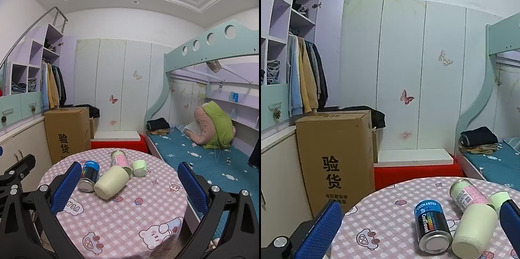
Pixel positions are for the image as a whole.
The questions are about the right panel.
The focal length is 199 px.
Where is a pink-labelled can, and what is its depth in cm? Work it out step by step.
Location: (466, 194)
Edge pixels: (460, 209), (479, 190)
Size in the image = √((479 − 460)² + (209 − 190)²) = 27 px
Physical size ≈ 6.5 cm
Distance from the camera = focal length × physical size ÷ size in the image = 199 × 6.5 ÷ 27 = 47.9 cm
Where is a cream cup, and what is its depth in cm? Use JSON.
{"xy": [474, 232], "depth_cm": 33.2}
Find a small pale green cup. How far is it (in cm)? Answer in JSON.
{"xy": [499, 198], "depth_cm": 46.6}
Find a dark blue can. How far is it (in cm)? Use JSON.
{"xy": [431, 226], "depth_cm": 35.7}
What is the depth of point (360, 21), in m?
1.52
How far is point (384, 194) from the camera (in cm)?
58.3
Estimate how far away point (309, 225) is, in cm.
8.0
